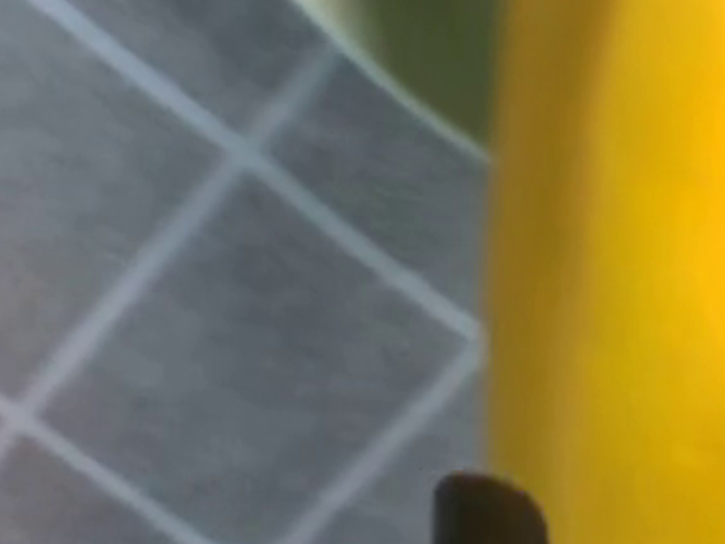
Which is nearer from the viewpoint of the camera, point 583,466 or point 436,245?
point 583,466

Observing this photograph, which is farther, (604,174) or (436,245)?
(436,245)

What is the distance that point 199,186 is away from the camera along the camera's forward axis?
19.1cm

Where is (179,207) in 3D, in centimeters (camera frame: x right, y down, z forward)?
(-2.3, -0.8, 19.2)

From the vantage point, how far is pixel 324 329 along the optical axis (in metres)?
0.197

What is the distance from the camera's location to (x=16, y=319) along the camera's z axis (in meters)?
0.199

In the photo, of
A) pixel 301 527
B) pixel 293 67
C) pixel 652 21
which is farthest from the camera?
pixel 301 527

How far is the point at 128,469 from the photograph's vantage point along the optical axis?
20.6cm

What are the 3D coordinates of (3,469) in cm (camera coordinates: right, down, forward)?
(-4.8, 2.7, 20.7)

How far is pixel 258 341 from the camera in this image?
198mm

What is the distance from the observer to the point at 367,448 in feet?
0.668

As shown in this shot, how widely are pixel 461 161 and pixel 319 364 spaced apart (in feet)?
0.108

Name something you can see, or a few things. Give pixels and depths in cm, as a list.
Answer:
- banana (695, 242): 12.7 cm

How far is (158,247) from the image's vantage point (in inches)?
7.65

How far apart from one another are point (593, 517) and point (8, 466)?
9.8cm

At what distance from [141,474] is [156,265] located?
3.1cm

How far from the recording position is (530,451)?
0.457 feet
